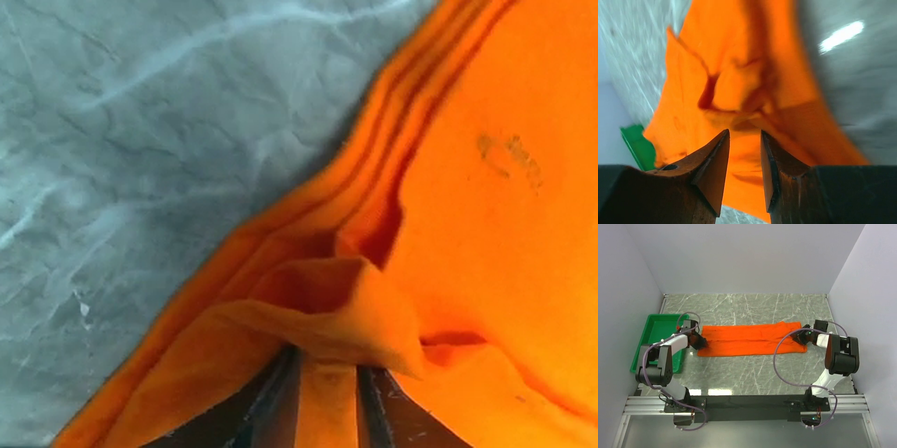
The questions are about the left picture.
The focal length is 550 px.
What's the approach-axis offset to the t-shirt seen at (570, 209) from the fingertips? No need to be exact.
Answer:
About 4 cm along the axis.
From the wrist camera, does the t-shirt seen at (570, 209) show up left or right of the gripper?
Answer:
Looks like right.
